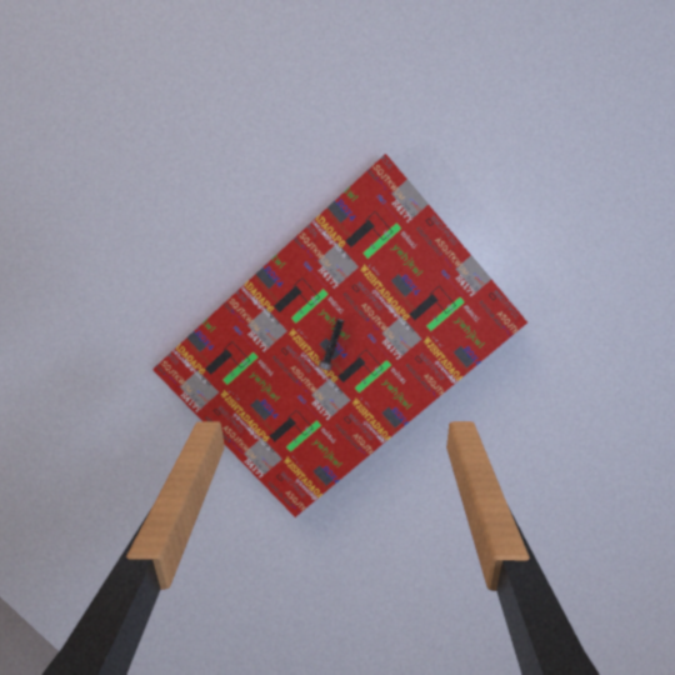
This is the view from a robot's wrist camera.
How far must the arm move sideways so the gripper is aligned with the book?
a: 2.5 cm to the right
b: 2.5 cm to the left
a: 2.5 cm to the right
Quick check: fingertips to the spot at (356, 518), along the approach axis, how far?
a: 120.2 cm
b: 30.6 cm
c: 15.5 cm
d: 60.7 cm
c: 15.5 cm
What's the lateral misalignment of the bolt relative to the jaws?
0.9 cm to the left
